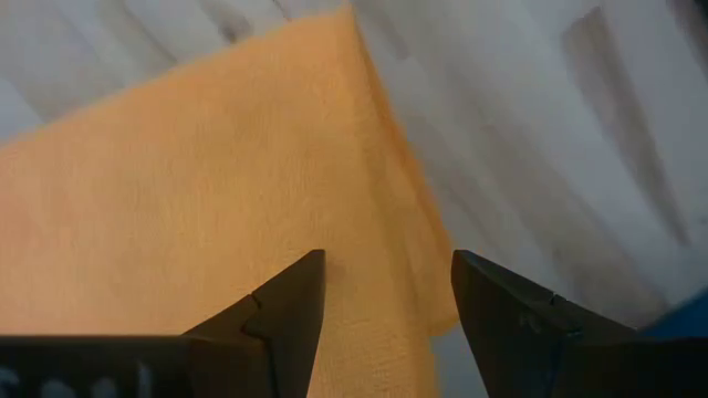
How far to the left or right of where the gripper is pointing is the cloth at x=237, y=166?
5.4 cm left
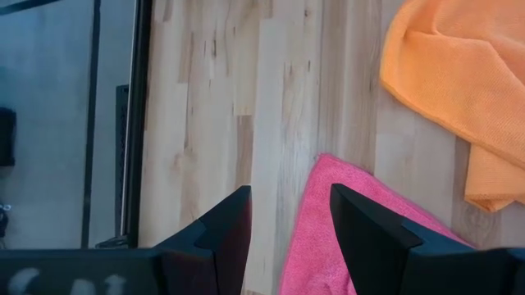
How far to the left or right of where the gripper is pointing is the cloth at x=316, y=275?
5.8 cm right
